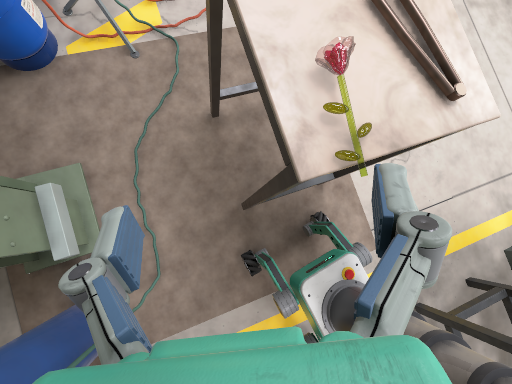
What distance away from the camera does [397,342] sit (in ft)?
0.12

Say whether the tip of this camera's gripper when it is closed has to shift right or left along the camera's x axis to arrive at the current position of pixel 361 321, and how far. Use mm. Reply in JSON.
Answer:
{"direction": "right", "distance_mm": 31}

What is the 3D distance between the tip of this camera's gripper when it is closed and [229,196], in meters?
1.04

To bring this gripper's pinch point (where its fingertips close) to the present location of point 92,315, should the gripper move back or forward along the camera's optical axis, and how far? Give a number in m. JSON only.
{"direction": "back", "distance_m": 0.050}

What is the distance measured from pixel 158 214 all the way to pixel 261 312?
0.67 metres

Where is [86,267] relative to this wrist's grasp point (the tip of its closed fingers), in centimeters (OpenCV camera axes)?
(-5.9, 2.2, -4.0)

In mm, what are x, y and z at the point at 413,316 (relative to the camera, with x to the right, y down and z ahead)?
(369, 292, 550)

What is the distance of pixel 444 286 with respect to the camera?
4.230ft

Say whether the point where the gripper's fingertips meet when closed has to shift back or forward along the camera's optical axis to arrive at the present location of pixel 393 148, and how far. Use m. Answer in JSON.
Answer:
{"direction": "forward", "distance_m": 0.289}

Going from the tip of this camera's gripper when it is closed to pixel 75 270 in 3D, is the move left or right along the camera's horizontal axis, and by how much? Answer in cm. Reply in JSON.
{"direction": "left", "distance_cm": 6.3}

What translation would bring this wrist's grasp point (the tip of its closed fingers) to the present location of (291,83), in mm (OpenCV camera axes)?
(64, -190, 272)

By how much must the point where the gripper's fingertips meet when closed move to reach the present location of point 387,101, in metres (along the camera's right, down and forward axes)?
(0.243, -0.171, 0.301)

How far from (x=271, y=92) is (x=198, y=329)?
3.487ft

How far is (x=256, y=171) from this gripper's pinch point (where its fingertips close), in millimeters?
1074

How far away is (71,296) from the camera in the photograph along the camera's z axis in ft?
0.27

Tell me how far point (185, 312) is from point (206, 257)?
0.827 feet

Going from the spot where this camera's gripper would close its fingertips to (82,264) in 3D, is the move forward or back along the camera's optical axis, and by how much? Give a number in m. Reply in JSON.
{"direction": "back", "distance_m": 0.038}

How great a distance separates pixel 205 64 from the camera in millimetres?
1228

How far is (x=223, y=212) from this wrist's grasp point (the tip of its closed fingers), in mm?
1029

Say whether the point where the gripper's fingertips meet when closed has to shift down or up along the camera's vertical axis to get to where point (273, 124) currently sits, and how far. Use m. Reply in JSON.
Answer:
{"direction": "up", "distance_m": 0.126}
